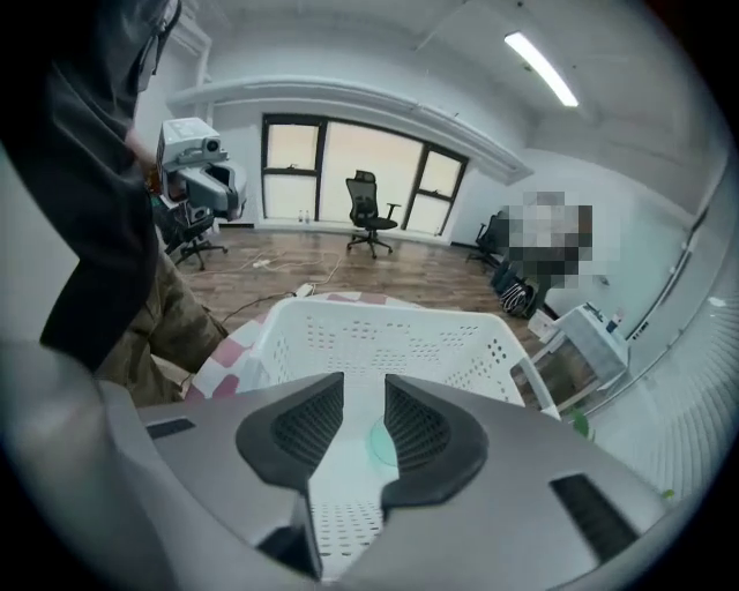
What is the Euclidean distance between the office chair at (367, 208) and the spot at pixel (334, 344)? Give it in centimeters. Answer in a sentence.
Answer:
The office chair at (367, 208) and the spot at pixel (334, 344) sit about 253.5 centimeters from each other.
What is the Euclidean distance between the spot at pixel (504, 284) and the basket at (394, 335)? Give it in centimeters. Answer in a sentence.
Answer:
The spot at pixel (504, 284) and the basket at (394, 335) sit about 274.6 centimeters from each other.
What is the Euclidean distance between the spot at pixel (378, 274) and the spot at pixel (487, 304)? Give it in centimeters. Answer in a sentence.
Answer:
The spot at pixel (378, 274) and the spot at pixel (487, 304) sit about 151.0 centimeters from each other.
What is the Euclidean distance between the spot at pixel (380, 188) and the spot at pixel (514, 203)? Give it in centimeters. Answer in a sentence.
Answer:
The spot at pixel (380, 188) and the spot at pixel (514, 203) sit about 273.3 centimeters from each other.
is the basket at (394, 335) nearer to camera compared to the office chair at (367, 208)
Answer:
Yes
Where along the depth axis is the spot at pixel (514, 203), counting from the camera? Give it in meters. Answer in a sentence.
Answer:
The camera sees the spot at pixel (514, 203) at a depth of 2.652 meters.
